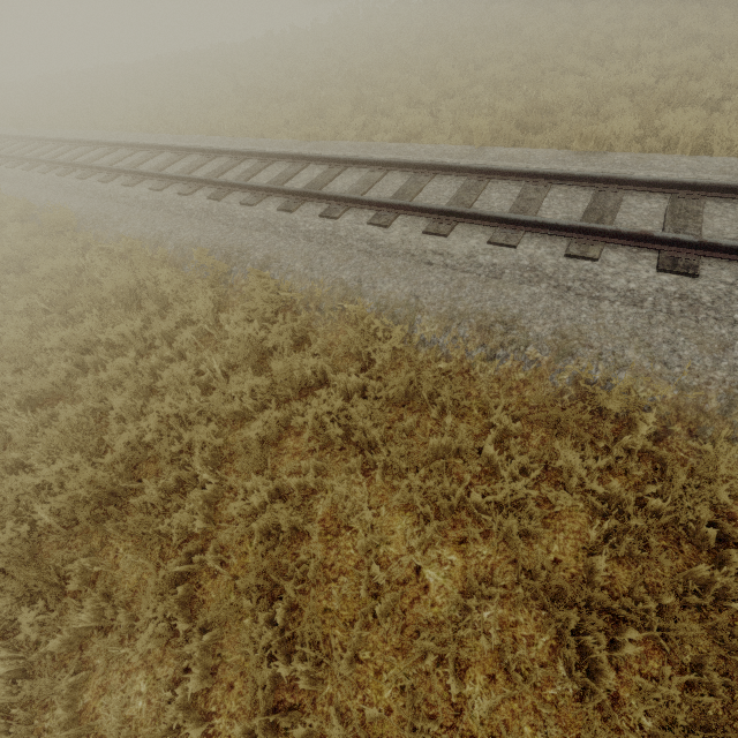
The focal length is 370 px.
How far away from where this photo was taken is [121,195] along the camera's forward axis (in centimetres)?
962

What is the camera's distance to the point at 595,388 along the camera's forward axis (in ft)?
13.1

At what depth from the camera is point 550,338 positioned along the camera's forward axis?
4.48m

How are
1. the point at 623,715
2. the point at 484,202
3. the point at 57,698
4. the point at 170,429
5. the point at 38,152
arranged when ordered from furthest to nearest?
the point at 38,152 > the point at 484,202 > the point at 170,429 > the point at 57,698 > the point at 623,715

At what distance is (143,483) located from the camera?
446 cm

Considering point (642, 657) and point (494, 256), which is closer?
point (642, 657)

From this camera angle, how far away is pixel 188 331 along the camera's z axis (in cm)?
594

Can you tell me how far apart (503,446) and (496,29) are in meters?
20.4

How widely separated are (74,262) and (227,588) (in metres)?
8.06

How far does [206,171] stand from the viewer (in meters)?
9.60

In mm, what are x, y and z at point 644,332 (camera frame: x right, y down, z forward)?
(3185, -421, 4273)

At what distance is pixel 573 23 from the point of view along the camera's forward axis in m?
14.8

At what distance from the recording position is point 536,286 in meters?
5.05

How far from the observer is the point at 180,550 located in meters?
4.08

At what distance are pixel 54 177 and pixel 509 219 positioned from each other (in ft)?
45.2

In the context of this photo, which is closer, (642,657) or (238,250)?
(642,657)

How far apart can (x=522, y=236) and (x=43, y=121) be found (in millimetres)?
24750

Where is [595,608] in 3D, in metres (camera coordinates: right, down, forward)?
(1.81, 1.91, 2.94)

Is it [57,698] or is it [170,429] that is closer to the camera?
[57,698]

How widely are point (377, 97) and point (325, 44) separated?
11.5 meters

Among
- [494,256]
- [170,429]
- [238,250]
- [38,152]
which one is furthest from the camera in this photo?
[38,152]

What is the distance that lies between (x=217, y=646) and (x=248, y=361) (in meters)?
3.36
